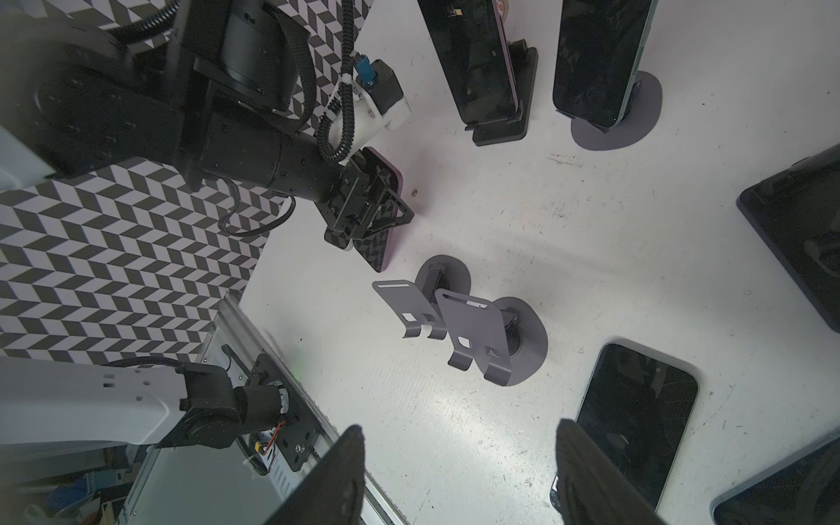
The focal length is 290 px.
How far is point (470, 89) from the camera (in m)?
0.32
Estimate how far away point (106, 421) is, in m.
0.28
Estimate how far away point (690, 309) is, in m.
0.24
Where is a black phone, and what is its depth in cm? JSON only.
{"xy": [640, 396], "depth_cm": 23.8}
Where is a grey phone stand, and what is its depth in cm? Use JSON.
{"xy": [497, 332], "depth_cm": 22.0}
